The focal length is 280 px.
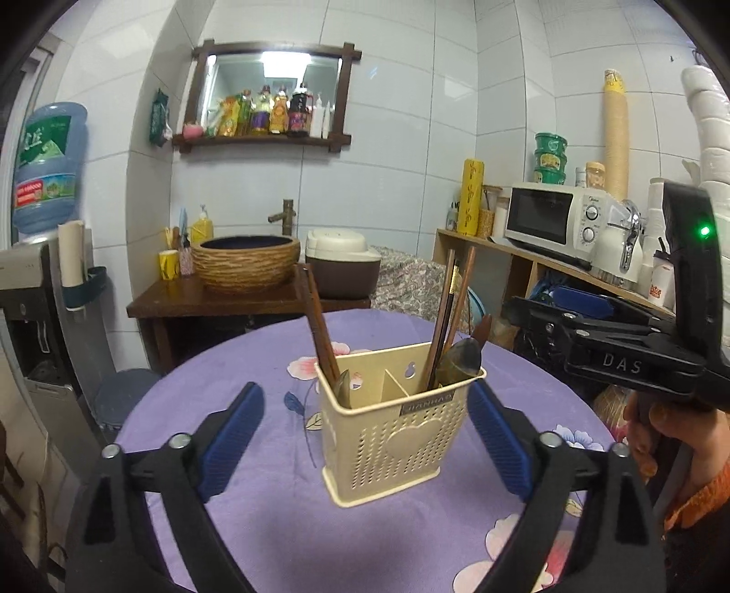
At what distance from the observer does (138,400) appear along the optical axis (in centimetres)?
60.1

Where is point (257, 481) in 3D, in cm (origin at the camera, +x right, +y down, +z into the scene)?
(-12.1, 19.6, 25.1)

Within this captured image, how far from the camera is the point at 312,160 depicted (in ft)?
3.549

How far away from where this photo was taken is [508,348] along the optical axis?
107.7cm

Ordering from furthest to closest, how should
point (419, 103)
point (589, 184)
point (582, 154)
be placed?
1. point (419, 103)
2. point (582, 154)
3. point (589, 184)

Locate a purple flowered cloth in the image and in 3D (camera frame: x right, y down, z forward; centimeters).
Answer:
(256, 365), at (-19.5, 10.4, 46.3)

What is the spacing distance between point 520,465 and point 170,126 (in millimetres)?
1327

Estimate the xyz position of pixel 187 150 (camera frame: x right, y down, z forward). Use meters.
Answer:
(-0.755, -0.662, 0.872)

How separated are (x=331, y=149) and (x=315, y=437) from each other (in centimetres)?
111.9

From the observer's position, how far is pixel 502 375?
495mm

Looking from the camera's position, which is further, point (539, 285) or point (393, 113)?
point (393, 113)

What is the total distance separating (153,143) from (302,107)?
594 mm

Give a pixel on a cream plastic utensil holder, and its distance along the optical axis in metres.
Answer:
[402, 424], 0.210 metres

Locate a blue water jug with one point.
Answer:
(46, 166)

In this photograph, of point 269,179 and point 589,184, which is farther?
point 269,179

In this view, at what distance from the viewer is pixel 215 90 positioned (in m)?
0.817

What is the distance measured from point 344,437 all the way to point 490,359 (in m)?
0.455

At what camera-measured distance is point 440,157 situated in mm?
1237

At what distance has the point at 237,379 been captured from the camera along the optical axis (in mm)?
418

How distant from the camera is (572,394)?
42.9 centimetres
